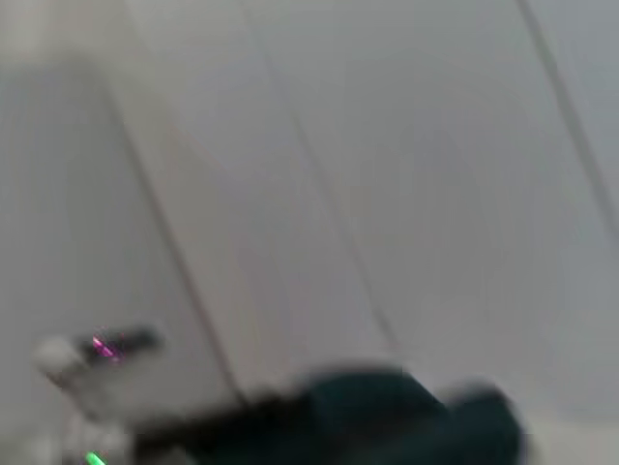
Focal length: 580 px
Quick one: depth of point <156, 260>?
50.4 inches
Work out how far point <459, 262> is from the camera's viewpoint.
24.1 inches
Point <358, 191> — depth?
28.5 inches
